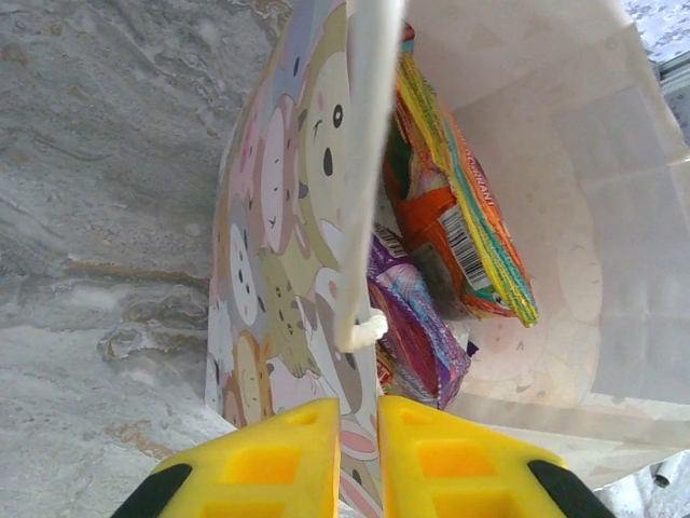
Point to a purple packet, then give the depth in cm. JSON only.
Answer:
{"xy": [416, 325], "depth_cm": 19.2}

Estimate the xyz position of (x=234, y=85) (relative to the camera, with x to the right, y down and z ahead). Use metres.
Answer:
(-0.100, -0.150, 0.363)

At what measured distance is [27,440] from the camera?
0.27 m

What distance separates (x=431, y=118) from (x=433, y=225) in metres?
0.05

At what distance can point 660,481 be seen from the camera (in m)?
0.57

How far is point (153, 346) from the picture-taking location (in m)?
0.31

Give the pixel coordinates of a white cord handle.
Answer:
(360, 194)

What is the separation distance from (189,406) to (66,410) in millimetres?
79

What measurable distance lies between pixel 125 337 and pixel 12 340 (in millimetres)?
66

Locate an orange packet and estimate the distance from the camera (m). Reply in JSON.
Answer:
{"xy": [431, 233], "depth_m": 0.207}

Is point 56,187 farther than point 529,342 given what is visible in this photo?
Yes

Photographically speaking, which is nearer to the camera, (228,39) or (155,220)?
(155,220)

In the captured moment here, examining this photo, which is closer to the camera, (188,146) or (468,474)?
(468,474)

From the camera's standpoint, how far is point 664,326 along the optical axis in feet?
0.66

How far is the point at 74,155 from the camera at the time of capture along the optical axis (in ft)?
0.99

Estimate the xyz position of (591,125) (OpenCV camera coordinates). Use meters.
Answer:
(0.118, -0.065, 0.204)

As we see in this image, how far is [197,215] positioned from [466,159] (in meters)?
0.23

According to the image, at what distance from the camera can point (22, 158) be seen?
286mm

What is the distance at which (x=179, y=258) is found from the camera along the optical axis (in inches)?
12.83

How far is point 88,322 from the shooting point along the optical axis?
29.3 centimetres
